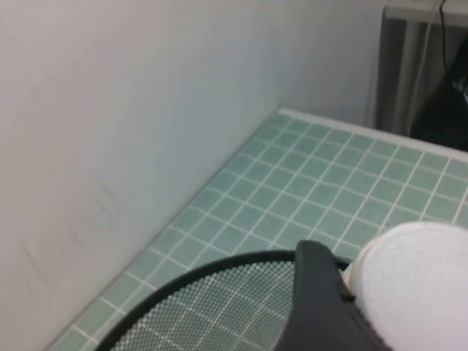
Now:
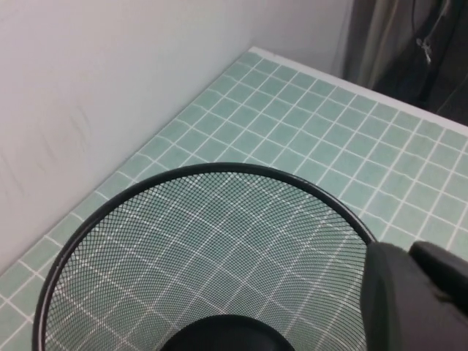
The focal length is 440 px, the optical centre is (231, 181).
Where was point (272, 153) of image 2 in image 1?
[314, 216]
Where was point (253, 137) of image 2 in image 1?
[291, 200]
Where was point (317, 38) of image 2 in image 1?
[347, 91]
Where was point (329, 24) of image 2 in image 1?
[358, 76]
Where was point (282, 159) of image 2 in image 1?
[326, 221]
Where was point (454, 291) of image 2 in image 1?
on the gripper
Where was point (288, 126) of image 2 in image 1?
[328, 184]
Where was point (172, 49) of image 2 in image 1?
[199, 116]
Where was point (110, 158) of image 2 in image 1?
[140, 235]
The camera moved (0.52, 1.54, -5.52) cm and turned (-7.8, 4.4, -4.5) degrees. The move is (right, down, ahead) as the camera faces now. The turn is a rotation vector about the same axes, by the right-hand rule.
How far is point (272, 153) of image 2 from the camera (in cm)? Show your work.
In image 1: (314, 216)
Lens distortion: small
Corrected for the turn = (314, 216) rotated by (7.8, -4.4, 4.5) degrees = (279, 161)
Shift in y = 161 − 153 = 8 px, too small to triangulate
Estimated depth ≈ 72.7 cm
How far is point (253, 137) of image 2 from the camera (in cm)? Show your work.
In image 1: (291, 200)
Lens distortion: small
Corrected for the turn = (291, 200) rotated by (7.8, -4.4, 4.5) degrees = (258, 143)
Shift in y = 143 − 137 = 6 px, too small to triangulate
Estimated depth ≈ 75.3 cm
